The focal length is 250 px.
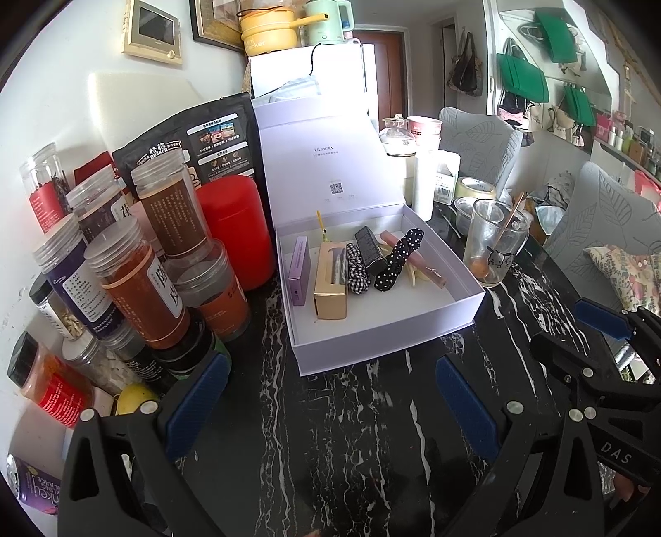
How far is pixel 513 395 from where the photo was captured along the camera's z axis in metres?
0.206

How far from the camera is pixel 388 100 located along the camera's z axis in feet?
9.914

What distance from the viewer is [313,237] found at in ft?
1.336

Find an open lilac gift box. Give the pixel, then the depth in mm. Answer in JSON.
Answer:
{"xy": [388, 330], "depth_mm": 242}

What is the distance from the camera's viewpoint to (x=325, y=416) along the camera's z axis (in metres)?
0.227

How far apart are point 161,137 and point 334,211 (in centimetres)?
30.1

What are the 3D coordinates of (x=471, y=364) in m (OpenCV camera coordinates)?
(0.163, 0.097, 0.247)

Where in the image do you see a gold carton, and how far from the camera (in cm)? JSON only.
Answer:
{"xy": [330, 284], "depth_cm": 29.2}

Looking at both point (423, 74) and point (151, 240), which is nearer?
point (151, 240)

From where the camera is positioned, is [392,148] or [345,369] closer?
[345,369]

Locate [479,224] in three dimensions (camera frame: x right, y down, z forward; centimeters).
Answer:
(19.1, -7.1, 27.8)

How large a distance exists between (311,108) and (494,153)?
52.9cm

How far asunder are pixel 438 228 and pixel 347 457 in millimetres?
412

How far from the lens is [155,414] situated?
6.1 centimetres

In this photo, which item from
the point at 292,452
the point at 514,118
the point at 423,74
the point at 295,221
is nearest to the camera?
the point at 292,452

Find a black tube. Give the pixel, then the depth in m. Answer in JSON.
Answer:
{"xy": [369, 250], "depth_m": 0.341}

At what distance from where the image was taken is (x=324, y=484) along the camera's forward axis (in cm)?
17.5

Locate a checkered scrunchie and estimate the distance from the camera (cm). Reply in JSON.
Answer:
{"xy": [357, 274], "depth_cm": 32.4}

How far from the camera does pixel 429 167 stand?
0.391 metres

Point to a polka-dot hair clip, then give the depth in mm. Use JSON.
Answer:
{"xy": [398, 260], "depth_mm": 325}

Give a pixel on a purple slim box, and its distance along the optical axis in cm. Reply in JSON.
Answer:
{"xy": [300, 271], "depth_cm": 30.7}

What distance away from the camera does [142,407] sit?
0.062 metres

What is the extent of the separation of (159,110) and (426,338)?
60.7cm
